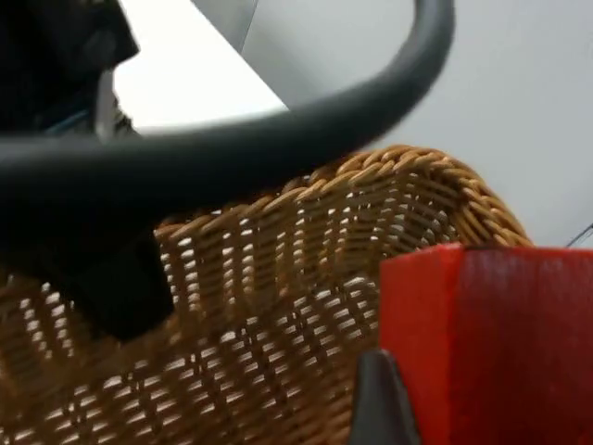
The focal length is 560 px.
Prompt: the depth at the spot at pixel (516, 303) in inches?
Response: 3.3 inches

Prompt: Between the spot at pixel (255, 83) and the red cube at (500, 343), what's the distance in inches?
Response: 20.4 inches

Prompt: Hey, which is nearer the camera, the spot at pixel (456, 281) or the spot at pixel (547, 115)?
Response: the spot at pixel (456, 281)

